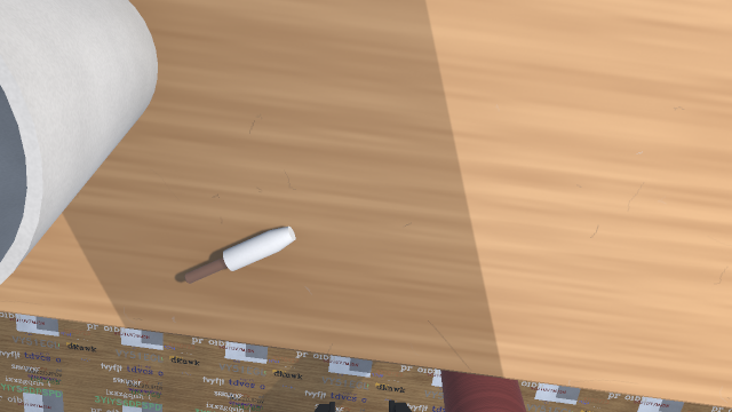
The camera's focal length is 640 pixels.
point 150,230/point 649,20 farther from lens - point 150,230
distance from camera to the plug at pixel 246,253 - 0.224 metres
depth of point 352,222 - 0.227 metres
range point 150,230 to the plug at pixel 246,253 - 0.037 metres
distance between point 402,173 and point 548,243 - 0.058 metres
